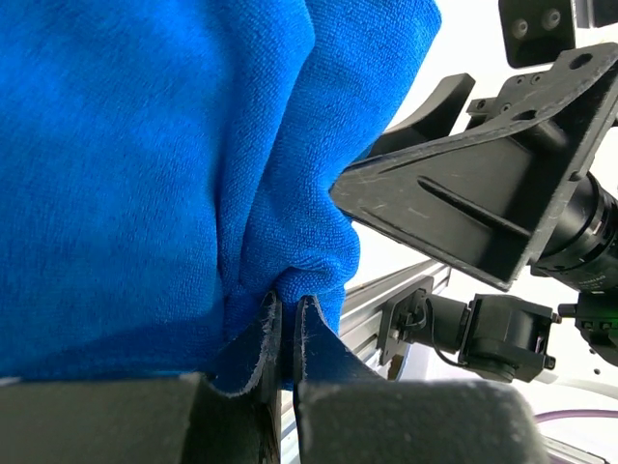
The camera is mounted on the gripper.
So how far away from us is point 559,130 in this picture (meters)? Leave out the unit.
0.144

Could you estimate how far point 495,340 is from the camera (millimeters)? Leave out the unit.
380

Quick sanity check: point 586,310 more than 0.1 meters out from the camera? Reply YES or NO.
YES

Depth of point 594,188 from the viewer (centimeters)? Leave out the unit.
18.0

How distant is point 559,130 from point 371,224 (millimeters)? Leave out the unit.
83

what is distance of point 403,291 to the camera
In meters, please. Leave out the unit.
0.426

